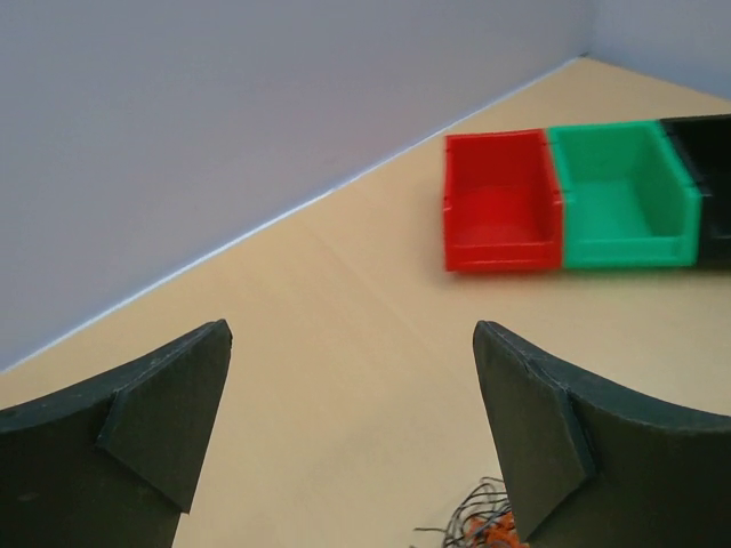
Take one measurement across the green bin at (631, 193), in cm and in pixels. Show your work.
Actual size ≈ 12.1 cm
Opposite edges: (564, 199), (698, 191)
Size in the image = √((698 − 564)² + (199 − 191)²) = 134 px
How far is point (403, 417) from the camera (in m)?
0.403
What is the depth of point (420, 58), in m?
0.609
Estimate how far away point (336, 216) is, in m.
0.604
